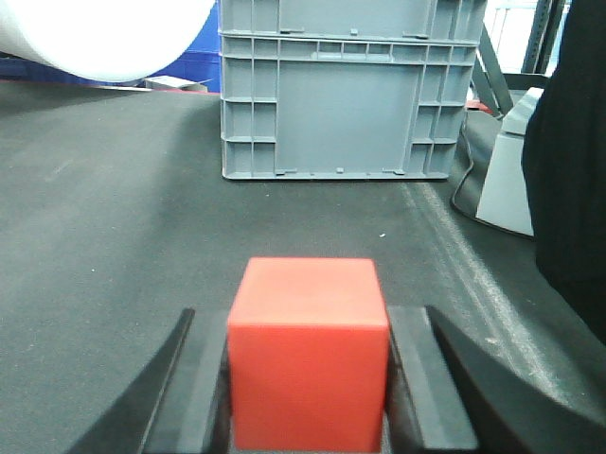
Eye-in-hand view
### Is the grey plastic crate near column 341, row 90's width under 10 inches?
Yep.

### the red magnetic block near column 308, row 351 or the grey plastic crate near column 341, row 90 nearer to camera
red magnetic block

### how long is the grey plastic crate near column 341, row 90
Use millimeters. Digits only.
385

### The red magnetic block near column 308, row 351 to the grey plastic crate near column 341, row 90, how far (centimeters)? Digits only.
68.2

